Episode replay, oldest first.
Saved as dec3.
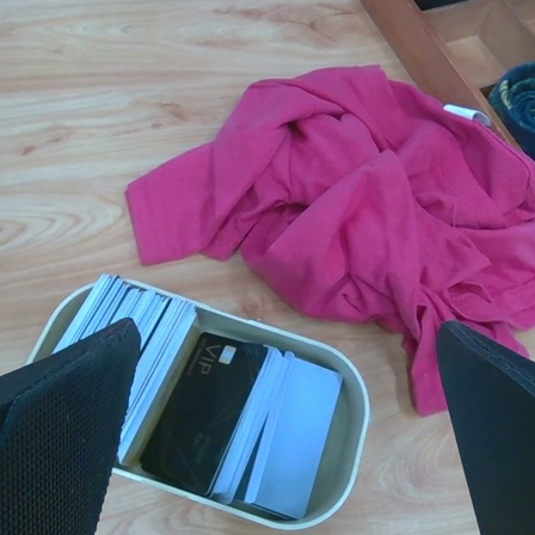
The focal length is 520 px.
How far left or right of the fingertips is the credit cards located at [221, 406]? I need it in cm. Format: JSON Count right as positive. {"right_cm": -3.9}
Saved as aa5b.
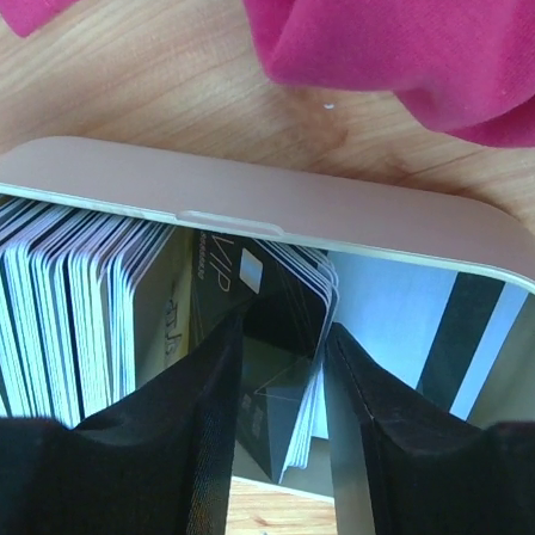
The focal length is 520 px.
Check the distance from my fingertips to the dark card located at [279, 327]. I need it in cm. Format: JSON {"answer_cm": 0.4}
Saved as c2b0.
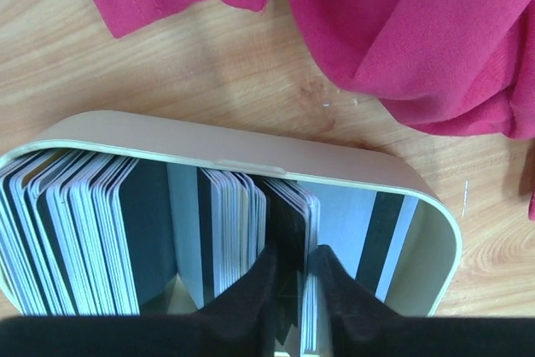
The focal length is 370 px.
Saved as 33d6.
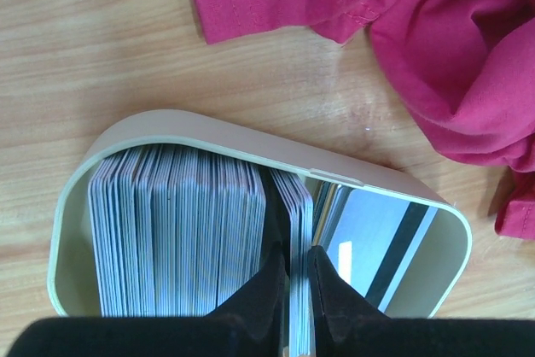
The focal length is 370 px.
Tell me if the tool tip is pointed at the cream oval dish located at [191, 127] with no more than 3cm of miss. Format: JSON {"answer": false}
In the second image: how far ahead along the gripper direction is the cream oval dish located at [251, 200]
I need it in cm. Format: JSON {"answer_cm": 1.1}
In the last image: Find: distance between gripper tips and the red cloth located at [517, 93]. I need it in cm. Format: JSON {"answer_cm": 9.5}
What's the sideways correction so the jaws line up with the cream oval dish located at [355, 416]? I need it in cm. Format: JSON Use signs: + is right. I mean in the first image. {"right_cm": 3.9}
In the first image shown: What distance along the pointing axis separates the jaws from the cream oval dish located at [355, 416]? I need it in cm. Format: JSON {"answer_cm": 4.3}
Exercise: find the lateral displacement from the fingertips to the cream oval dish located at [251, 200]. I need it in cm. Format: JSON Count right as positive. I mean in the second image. {"right_cm": -0.9}
